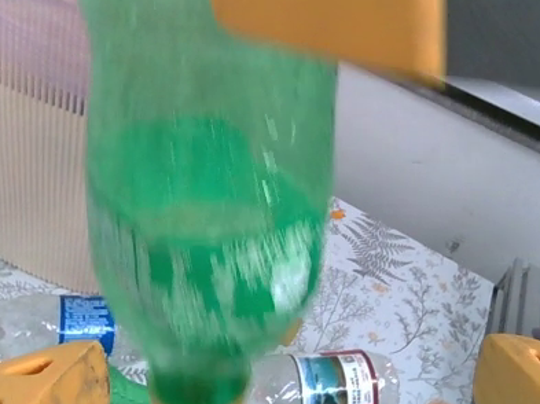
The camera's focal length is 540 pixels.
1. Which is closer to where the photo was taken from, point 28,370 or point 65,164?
point 28,370
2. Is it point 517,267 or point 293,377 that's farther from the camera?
point 517,267
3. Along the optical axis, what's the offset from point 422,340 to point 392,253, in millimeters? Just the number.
109
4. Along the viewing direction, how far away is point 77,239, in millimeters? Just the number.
477
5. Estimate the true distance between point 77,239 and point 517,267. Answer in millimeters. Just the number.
599
